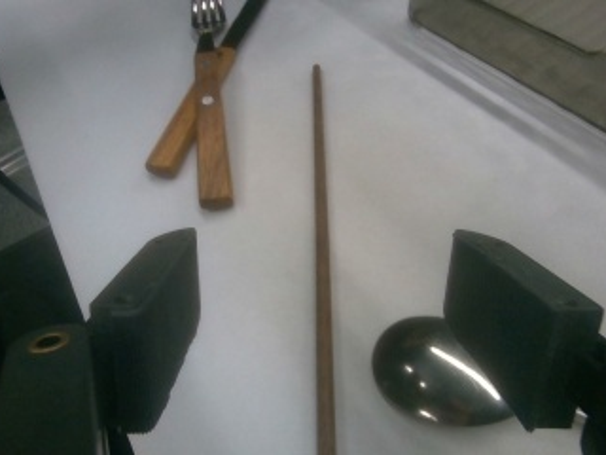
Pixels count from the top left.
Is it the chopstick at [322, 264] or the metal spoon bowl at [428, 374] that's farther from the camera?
the chopstick
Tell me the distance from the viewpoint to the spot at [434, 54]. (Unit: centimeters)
24.0 centimeters
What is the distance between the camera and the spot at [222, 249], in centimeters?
18.9 centimeters
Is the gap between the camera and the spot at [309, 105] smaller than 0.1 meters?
no
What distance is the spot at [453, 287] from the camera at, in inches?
4.0 inches
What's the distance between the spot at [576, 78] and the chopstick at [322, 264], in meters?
0.142 meters
